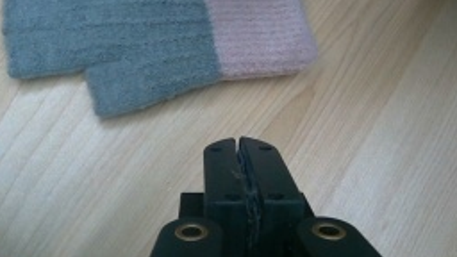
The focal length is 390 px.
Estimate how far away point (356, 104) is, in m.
0.208
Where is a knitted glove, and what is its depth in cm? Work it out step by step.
Location: (165, 29)
Endpoints: (6, 40), (311, 40)
Span in pixels = 311 − 6 = 305 px
Real span ≈ 15.5 cm
Distance = focal length × real span / span in pixels = 390 × 15.5 / 305 = 19.8 cm
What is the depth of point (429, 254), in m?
0.189
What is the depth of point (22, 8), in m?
0.194
